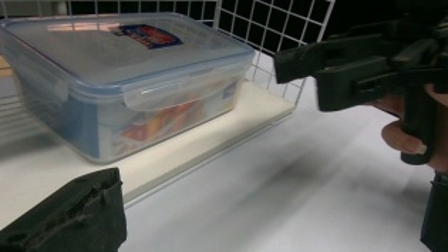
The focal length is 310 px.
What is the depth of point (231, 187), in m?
0.273
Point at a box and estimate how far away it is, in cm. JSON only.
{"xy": [128, 77], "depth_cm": 20.9}
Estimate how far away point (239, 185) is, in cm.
27.7
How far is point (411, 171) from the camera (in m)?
0.371
